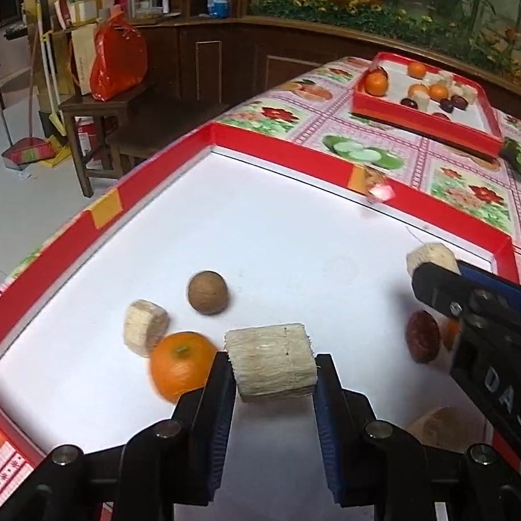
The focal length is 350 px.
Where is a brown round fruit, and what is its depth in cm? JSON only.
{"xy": [206, 291], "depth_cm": 16.7}
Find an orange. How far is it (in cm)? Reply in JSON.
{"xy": [181, 360], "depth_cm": 13.1}
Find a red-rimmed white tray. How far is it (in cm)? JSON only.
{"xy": [266, 212], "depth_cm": 24.1}
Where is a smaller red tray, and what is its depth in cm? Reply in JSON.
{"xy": [486, 140], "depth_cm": 34.3}
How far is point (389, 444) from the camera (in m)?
0.071
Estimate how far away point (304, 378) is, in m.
0.106
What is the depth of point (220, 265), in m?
0.204
